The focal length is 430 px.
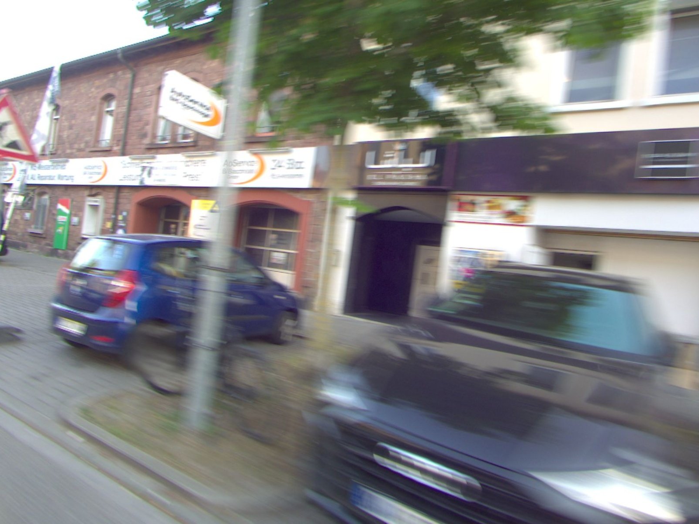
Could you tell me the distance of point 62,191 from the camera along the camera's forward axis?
18.6 m

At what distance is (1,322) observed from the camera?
6.77 metres

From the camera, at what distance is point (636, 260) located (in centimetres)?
772

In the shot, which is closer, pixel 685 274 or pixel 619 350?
pixel 619 350

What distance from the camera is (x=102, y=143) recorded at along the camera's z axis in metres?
17.7

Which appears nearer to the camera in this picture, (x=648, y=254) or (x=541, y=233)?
(x=648, y=254)

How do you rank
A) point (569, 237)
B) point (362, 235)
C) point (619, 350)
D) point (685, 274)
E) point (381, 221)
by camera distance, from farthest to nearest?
1. point (381, 221)
2. point (362, 235)
3. point (569, 237)
4. point (685, 274)
5. point (619, 350)

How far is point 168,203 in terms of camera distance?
15.6 metres

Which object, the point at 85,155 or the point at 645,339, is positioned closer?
the point at 645,339

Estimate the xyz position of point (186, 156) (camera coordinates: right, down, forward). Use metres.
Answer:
(-5.03, -3.12, 13.60)

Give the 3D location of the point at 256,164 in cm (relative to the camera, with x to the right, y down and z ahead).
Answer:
(-254, -257, 1201)

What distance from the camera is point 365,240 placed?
10.7m

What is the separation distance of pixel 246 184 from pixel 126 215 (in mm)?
6317

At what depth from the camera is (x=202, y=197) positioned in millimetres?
13497

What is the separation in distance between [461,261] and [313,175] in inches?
176

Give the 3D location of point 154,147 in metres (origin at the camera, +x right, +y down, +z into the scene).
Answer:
(-6.59, -3.72, 14.98)

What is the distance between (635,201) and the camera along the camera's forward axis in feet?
23.4

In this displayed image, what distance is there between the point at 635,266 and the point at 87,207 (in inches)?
727

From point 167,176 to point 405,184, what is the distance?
8731 mm

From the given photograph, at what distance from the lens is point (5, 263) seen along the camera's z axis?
14.9m

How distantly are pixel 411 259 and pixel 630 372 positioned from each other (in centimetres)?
952

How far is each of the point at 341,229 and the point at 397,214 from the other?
20.2 ft

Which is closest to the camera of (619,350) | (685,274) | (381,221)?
(619,350)
